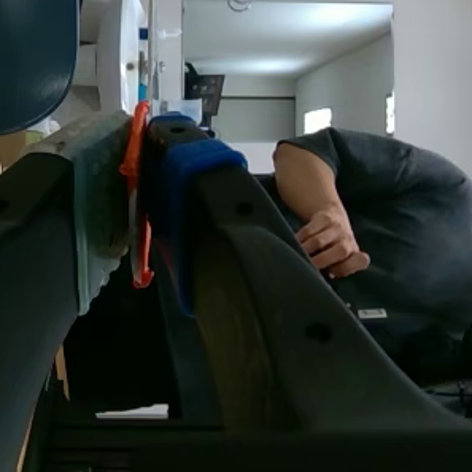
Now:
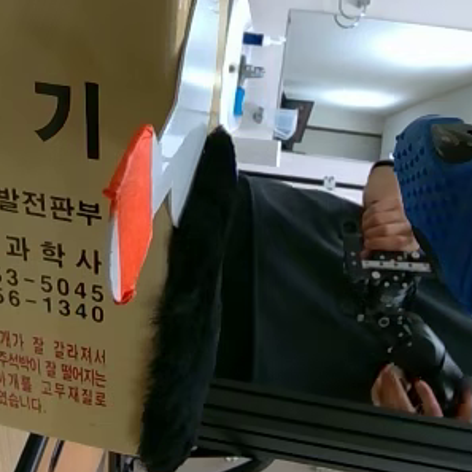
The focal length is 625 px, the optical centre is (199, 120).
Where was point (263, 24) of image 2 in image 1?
[157, 17]
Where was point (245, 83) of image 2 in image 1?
[146, 79]
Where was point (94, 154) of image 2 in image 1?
out of view
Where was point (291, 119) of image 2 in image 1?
[197, 108]
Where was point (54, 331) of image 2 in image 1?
out of view
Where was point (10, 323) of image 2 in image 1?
out of view
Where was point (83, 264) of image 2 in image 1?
out of view
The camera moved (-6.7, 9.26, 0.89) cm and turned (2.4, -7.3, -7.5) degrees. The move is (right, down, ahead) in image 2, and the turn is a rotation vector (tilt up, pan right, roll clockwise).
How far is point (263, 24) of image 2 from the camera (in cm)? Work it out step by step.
Same point in image 1: (157, 17)
Lens distortion: small
With the camera's turn undone = (157, 17) rotated by (-2.4, 7.3, 7.5) degrees = (249, 44)
Parallax in y = 44 − 24 = 20 px
Pixels from centre = 44 − 120 = -76 px
Depth = (focal length × move down − pixels from centre × move ahead) ÷ parallax = (625 × 9.26 − (-76) × 0.89) ÷ 20 = (5787.5 − (-67.64)) ÷ 20 = 5855.14 ÷ 20 = 292.8 cm
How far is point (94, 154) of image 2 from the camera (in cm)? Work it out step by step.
Same point in image 1: out of view, so can't triangulate
Depth by eye ≈ 15.3 cm
